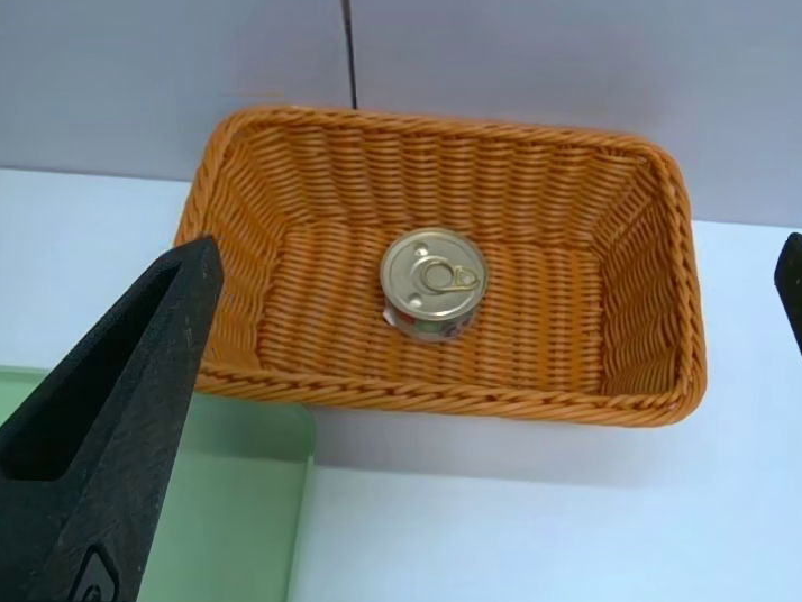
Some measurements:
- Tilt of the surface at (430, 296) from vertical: 87 degrees
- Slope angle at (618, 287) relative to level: 70 degrees
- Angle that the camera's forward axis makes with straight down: 31 degrees
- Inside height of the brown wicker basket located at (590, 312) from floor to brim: 8 centimeters
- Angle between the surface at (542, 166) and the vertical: 19 degrees
